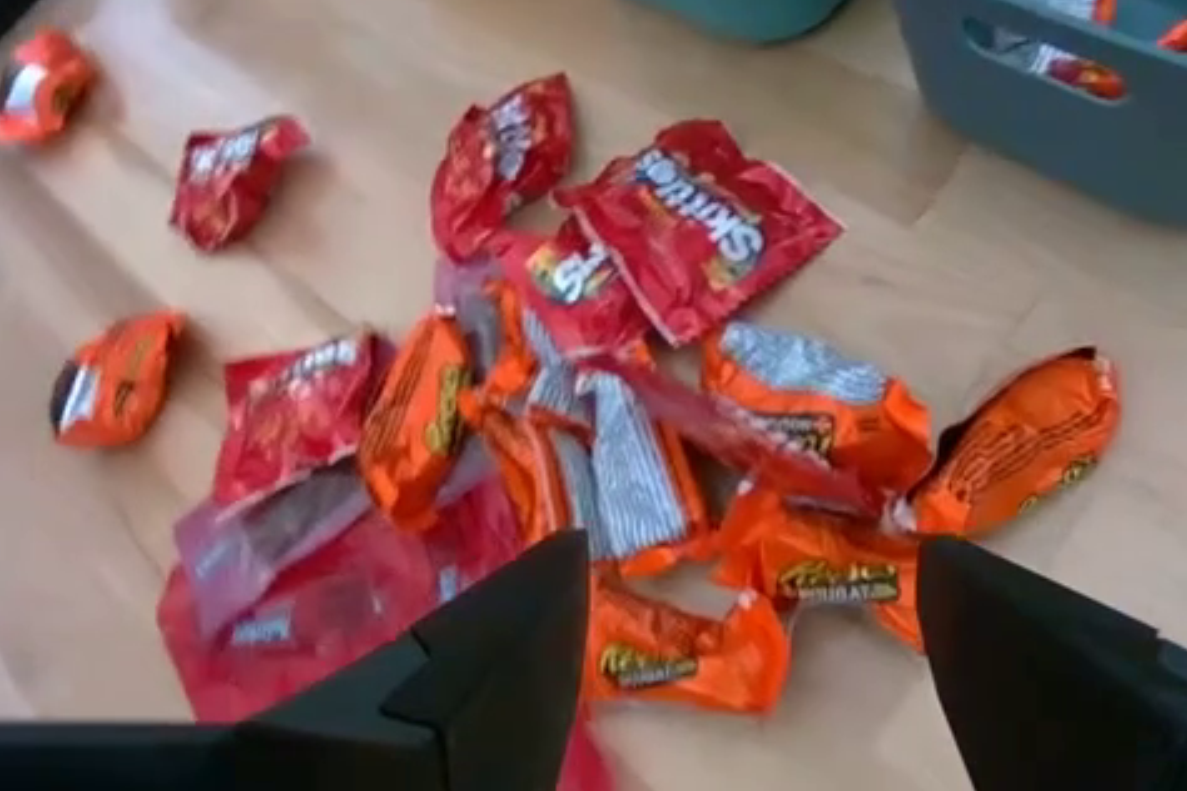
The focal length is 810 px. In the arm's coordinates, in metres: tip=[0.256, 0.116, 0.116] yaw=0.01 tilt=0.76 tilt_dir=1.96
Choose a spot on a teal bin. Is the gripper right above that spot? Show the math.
Teal bin: at (1185, 151)
Spot straight below the gripper: (865, 621)
Error right in the image: about 0.090 m
Error up in the image: about 0.110 m
Image right, in the arm's axes = (cos(yaw), sin(yaw)) = (cos(0.01), sin(0.01)) = (1.000, 0.010)
Image up, in the arm's axes = (-sin(yaw), cos(yaw)) = (-0.010, 1.000)
Move = error right * image right + error up * image up = 0.090 * (1.000, 0.010) + 0.110 * (-0.010, 1.000) = (0.089, 0.111) m
New position = tip + move = (0.256, 0.116) + (0.089, 0.111) = (0.345, 0.227) m
Distance to move = sqrt(0.089^2 + 0.111^2) = 0.142 m
Lined up (within 0.02 m)? 0.142 >= 0.02, so no
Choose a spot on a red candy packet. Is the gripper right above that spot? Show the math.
Red candy packet: at (707, 221)
Spot straight below the gripper: (865, 621)
Error right in the image: about -0.044 m
Error up in the image: about 0.132 m
Image right, in the arm's axes = (cos(yaw), sin(yaw)) = (cos(0.01), sin(0.01)) = (1.000, 0.010)
Image up, in the arm's axes = (-sin(yaw), cos(yaw)) = (-0.010, 1.000)
Move = error right * image right + error up * image up = -0.044 * (1.000, 0.010) + 0.132 * (-0.010, 1.000) = (-0.045, 0.132) m
New position = tip + move = (0.256, 0.116) + (-0.045, 0.132) = (0.211, 0.248) m
Distance to move = sqrt((-0.045)^2 + 0.132^2) = 0.139 m
Lined up (within 0.02 m)? 0.139 >= 0.02, so no
